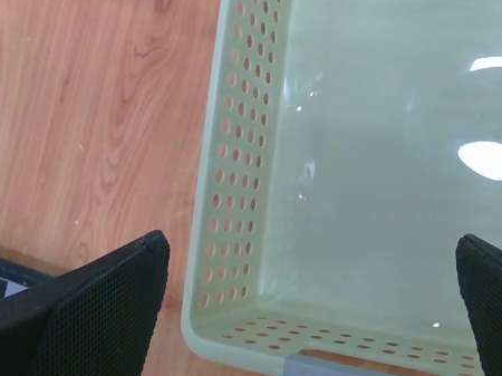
the basket at (411, 112) lateral position vs fingertips	6.4 centimeters to the right.
the basket at (411, 112) ahead of fingertips along the gripper's pointing direction	16.5 centimeters.
